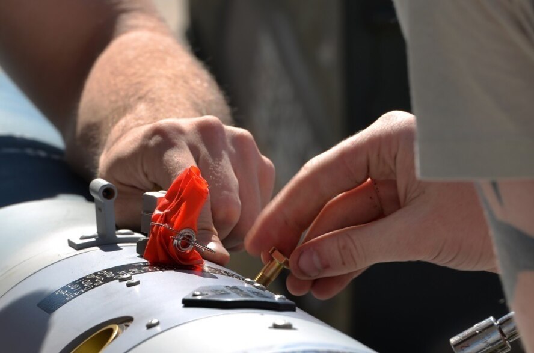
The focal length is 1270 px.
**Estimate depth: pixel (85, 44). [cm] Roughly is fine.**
118 cm.

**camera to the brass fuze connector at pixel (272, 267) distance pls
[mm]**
817 mm.

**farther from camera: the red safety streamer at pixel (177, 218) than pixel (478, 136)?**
Yes.

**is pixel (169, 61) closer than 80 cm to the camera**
No.

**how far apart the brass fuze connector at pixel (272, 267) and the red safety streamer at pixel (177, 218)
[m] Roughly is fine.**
0.09 m.

